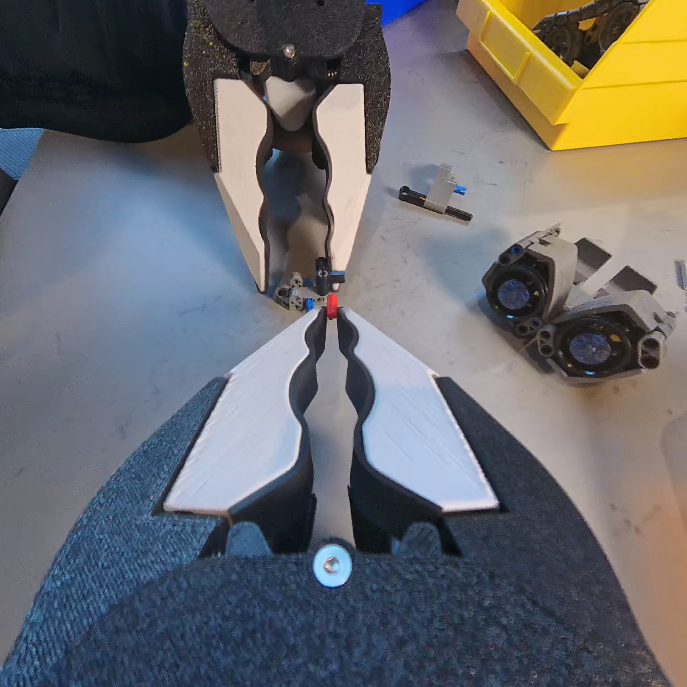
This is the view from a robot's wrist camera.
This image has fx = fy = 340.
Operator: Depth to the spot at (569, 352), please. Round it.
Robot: roughly 17 centimeters
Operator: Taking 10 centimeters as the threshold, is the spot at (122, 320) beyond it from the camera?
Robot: yes
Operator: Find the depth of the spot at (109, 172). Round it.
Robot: roughly 25 centimeters
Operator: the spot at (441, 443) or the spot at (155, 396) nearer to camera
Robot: the spot at (441, 443)
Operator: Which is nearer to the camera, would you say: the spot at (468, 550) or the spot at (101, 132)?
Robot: the spot at (468, 550)
